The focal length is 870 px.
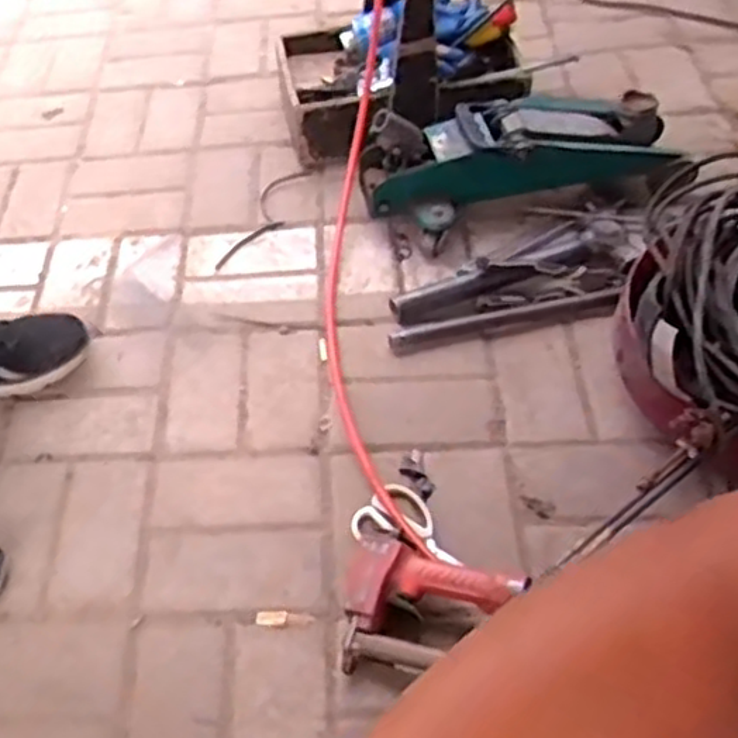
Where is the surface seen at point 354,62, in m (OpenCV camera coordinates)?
(-0.028, -0.464, 1.340)

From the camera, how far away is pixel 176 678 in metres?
0.822

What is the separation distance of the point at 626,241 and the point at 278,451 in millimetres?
519

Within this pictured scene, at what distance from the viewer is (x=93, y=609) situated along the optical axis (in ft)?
2.806

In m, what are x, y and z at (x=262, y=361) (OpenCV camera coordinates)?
(-0.136, -0.010, 1.088)

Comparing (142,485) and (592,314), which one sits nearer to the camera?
(142,485)

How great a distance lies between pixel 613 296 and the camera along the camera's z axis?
112.3 cm

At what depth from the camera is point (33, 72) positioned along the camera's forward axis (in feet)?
5.077

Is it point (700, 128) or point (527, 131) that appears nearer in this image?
point (527, 131)

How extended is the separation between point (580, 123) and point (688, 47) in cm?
41.1

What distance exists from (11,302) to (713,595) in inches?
41.58

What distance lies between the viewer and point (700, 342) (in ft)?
2.944

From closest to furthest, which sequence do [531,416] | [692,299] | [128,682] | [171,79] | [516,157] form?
[128,682] → [692,299] → [531,416] → [516,157] → [171,79]

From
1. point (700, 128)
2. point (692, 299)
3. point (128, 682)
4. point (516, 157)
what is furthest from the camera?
point (700, 128)

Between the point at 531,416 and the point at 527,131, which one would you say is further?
the point at 527,131

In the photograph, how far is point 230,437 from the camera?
100.7 centimetres

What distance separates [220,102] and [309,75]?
0.195 metres

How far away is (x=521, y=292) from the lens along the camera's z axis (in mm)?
1120

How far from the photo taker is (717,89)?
139.5 centimetres

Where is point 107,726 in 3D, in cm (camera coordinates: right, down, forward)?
(-24.7, 33.7, 79.3)

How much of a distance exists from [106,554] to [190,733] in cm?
20.9

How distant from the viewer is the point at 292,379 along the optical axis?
3.506 feet

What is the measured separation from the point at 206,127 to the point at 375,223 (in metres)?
0.367
